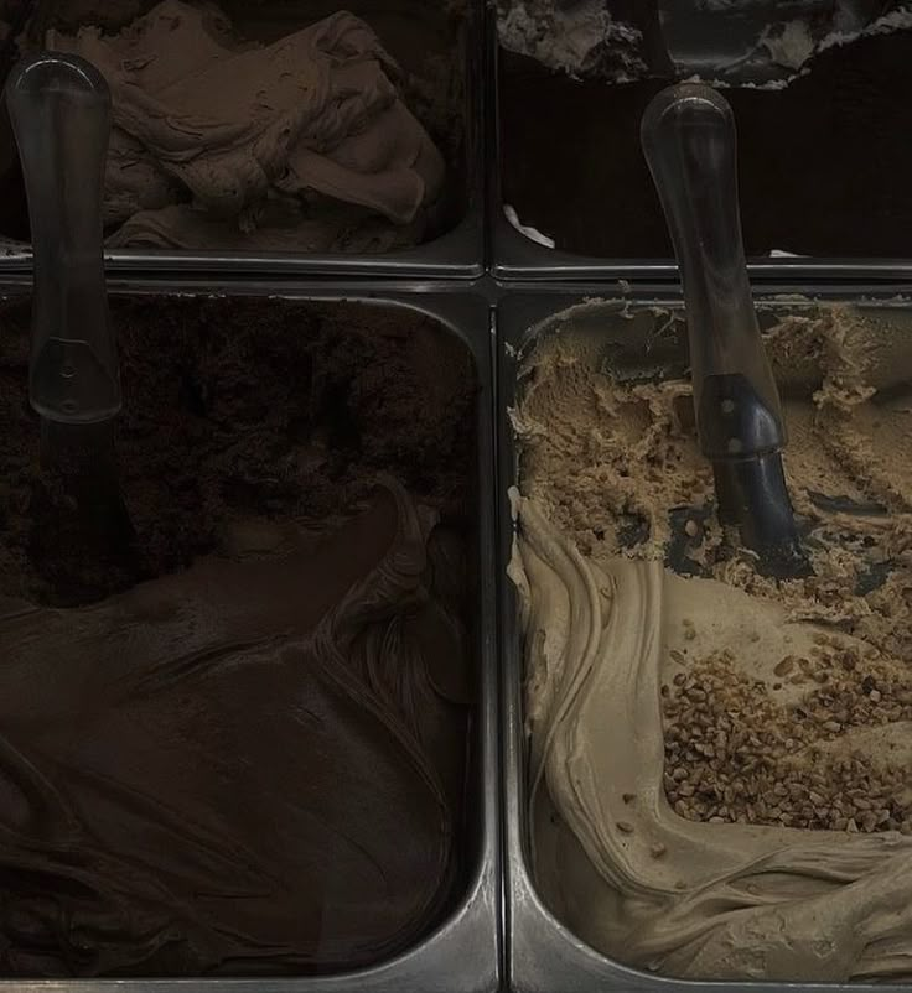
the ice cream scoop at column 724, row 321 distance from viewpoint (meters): 0.612
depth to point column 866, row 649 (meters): 0.636
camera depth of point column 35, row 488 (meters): 0.645
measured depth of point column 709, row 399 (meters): 0.627
